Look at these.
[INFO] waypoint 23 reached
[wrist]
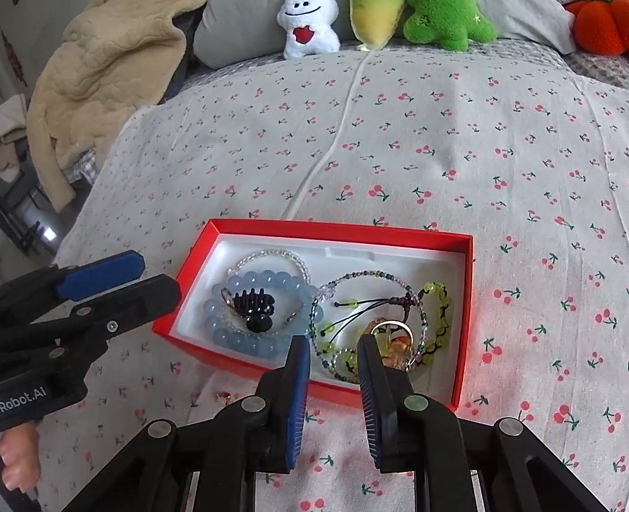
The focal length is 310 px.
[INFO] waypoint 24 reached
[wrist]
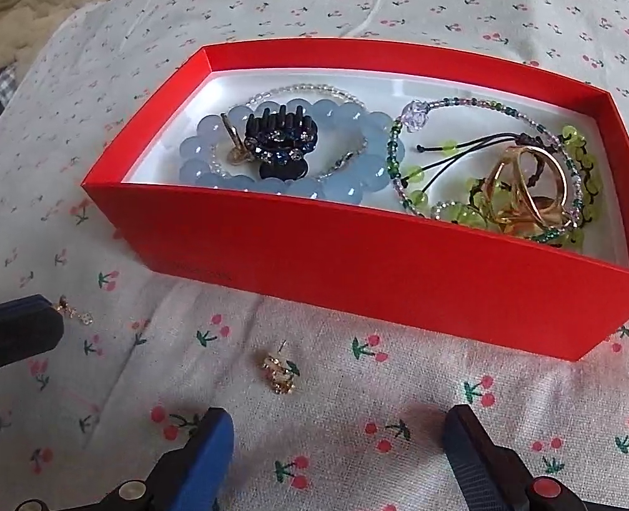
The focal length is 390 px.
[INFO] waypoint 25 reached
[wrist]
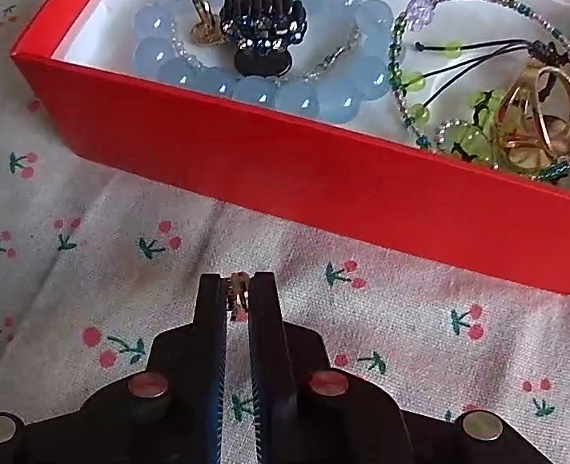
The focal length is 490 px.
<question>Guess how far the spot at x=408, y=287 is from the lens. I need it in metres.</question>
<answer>Roughly 0.143 m from the viewpoint.</answer>
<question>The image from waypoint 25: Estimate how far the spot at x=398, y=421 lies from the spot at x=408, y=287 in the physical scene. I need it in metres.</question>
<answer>Straight line: 0.070 m.</answer>
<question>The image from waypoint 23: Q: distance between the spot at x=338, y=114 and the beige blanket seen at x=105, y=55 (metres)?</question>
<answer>They're about 0.779 m apart.</answer>
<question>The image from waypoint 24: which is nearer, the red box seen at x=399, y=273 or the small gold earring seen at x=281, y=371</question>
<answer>The red box, by the look of it.</answer>
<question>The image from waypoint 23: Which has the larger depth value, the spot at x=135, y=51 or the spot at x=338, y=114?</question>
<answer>Probably the spot at x=135, y=51.</answer>
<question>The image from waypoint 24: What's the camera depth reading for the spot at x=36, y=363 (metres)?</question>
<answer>Approximately 0.139 m.</answer>
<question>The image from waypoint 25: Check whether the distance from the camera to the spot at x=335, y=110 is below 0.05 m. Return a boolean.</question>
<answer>False</answer>
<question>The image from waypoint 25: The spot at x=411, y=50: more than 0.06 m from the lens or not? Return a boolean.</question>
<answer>True</answer>
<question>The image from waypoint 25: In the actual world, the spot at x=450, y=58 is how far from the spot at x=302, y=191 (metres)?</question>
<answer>Approximately 0.060 m.</answer>
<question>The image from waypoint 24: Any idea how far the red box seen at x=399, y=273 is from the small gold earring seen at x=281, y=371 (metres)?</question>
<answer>0.052 m</answer>
